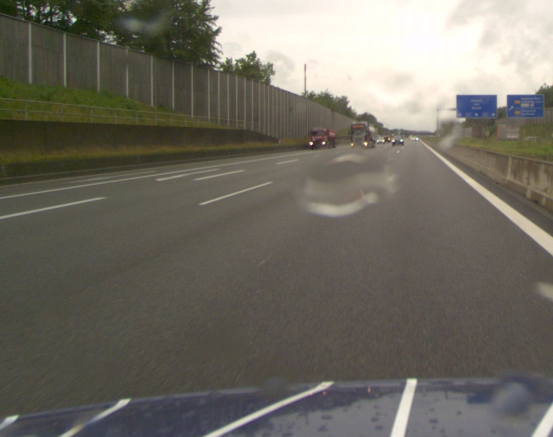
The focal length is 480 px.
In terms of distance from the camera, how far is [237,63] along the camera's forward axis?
68093 mm

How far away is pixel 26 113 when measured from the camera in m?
29.4

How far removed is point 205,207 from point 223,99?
147 ft

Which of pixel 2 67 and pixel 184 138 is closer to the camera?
pixel 2 67

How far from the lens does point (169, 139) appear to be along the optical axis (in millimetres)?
39621

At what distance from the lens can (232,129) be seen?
51.2 m

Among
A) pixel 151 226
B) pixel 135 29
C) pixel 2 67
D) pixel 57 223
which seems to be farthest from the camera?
pixel 135 29

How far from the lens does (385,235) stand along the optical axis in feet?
26.3

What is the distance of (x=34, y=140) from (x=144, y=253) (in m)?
21.8

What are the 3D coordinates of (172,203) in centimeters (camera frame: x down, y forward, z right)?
(-52, 1471, -263)

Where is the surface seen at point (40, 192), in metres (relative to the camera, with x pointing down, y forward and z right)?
(-1.19, 20.73, -8.12)

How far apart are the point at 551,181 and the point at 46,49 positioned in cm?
3534

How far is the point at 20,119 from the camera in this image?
2835 cm

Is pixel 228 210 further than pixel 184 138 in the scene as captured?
No

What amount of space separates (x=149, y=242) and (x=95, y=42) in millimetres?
34729

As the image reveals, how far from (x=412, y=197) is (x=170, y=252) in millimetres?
6730

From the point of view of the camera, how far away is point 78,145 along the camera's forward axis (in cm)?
3044

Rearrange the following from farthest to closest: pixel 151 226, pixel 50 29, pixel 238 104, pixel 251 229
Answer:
1. pixel 238 104
2. pixel 50 29
3. pixel 151 226
4. pixel 251 229

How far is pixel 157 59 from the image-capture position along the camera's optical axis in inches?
1793

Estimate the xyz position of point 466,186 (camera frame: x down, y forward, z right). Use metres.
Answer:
(-0.91, 14.08, 5.91)

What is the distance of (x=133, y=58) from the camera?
43.0 meters

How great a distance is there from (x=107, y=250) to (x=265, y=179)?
41.2ft

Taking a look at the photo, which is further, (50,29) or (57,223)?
(50,29)
